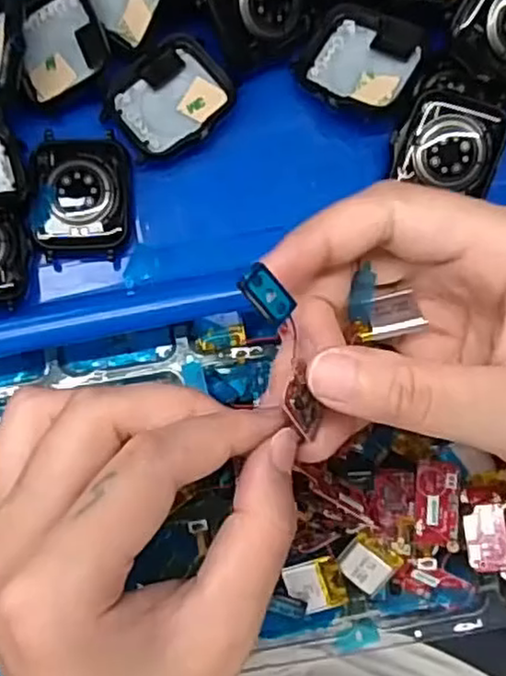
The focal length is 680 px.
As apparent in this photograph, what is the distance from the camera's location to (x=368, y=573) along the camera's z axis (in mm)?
248

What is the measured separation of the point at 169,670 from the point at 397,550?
0.108 metres

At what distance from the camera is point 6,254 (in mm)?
237

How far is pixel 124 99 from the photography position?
0.257 meters

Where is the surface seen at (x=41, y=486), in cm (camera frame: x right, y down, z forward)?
(-5.3, 3.7, 16.7)

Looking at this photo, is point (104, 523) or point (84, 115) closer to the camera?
point (104, 523)

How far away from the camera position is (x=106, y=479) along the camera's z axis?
15.8 centimetres

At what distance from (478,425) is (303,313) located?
0.055 meters

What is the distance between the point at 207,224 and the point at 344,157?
0.058 meters

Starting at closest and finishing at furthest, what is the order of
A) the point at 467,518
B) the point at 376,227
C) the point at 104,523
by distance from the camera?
the point at 104,523
the point at 376,227
the point at 467,518

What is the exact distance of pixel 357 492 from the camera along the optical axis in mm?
250

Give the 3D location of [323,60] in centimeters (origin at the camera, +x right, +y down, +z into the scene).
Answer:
(2.7, -10.5, 26.5)

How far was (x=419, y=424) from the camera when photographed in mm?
174

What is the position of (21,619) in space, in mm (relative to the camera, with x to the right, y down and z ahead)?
(-51, 62, 146)

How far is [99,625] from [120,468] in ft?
0.118

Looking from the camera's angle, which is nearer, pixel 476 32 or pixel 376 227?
pixel 376 227

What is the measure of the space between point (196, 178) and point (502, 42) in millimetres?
117

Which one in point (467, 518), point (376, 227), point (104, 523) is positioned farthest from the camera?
point (467, 518)

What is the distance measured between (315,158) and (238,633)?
0.175m

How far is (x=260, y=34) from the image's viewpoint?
249mm

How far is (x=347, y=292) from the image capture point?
202 millimetres

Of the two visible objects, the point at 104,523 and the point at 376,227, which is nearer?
the point at 104,523

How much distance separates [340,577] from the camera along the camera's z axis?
250 mm
